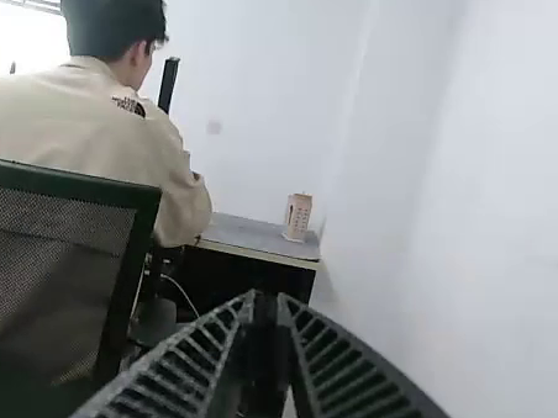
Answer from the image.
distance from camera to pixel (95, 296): 81.2 cm
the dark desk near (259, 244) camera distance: 192.6 cm
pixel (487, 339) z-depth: 103.2 cm
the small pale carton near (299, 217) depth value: 215.6 cm
